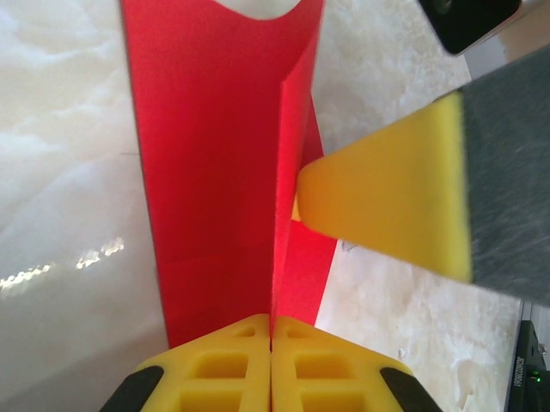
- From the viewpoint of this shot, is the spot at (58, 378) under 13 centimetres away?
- yes
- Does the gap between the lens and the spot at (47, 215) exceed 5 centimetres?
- yes
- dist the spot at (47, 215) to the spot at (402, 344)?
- The distance is about 18.0 centimetres.
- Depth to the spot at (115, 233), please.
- Looks like 8.8 centimetres.
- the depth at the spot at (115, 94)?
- It's 9.5 centimetres away.
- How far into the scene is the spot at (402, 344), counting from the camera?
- I'd say 18.5 centimetres.
